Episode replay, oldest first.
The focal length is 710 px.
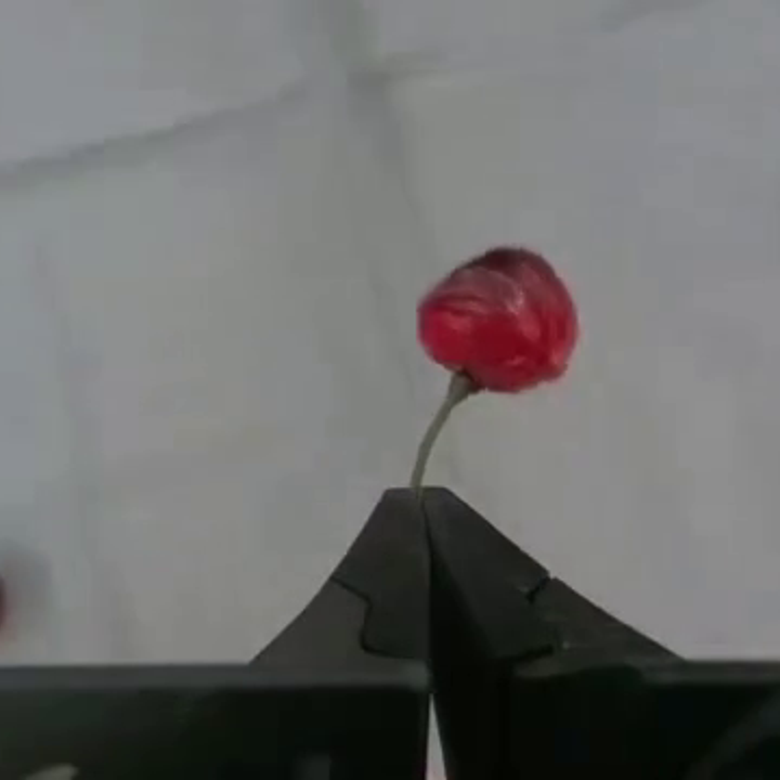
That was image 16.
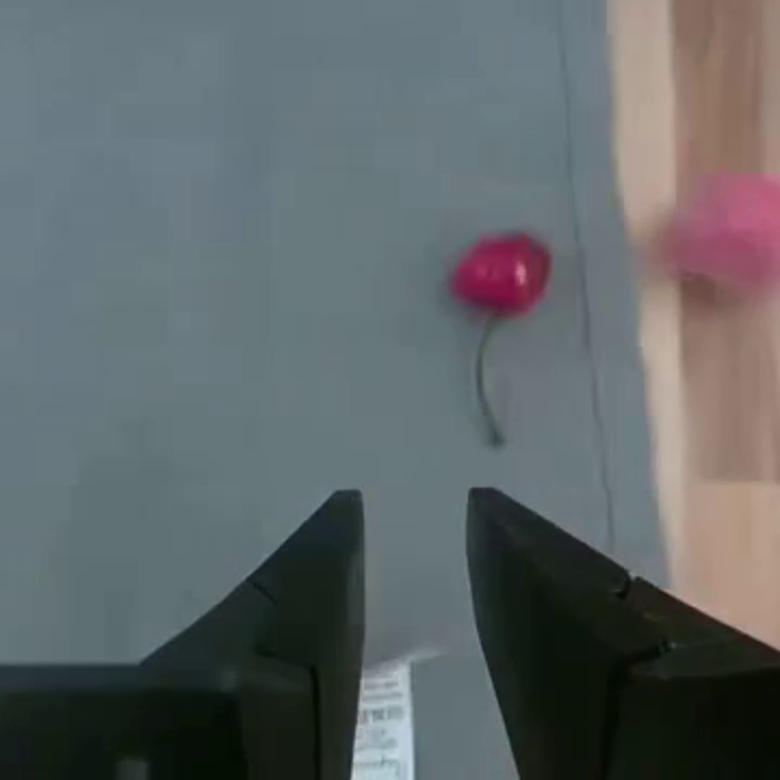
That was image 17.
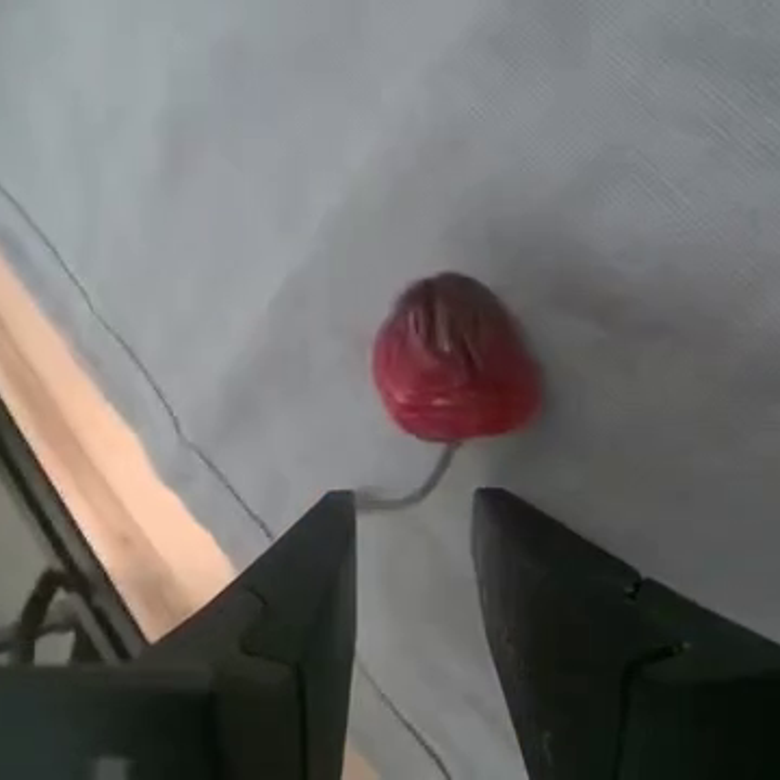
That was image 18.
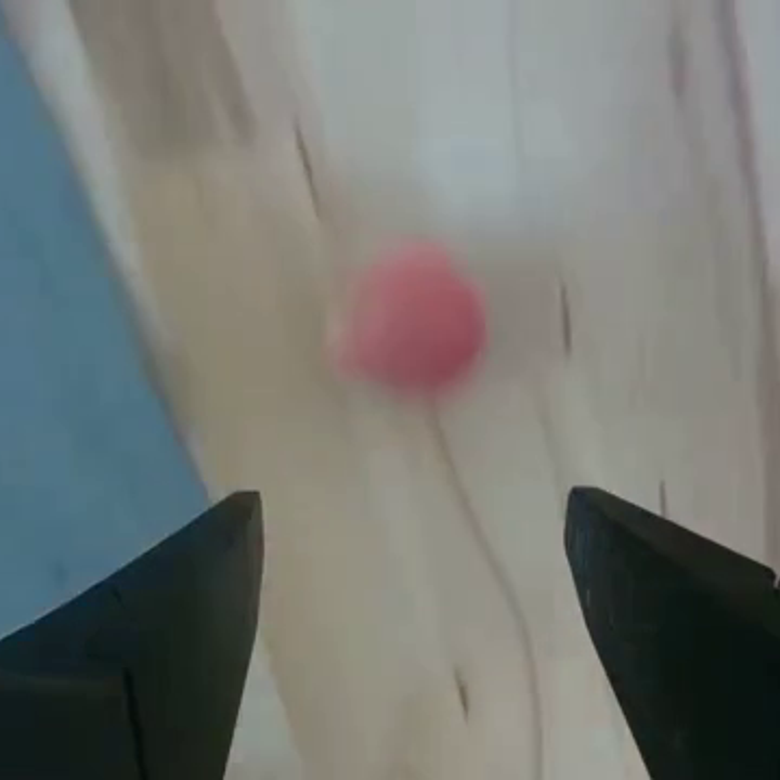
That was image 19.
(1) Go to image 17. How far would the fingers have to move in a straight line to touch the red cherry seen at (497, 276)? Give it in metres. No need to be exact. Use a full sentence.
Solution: From the end effector fingertips to the red cherry seen at (497, 276) it is 0.09 meters.
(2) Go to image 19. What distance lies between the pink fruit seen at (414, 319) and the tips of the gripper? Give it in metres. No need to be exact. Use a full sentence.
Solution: The Euclidean distance from the gripper fingertips to the pink fruit seen at (414, 319) is 0.06 meters.
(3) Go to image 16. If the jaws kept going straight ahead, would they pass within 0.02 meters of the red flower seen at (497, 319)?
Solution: no
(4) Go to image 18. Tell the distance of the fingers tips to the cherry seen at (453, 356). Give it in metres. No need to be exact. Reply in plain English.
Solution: Straight-line range from the fingertips to the cherry seen at (453, 356): 0.03 meters.
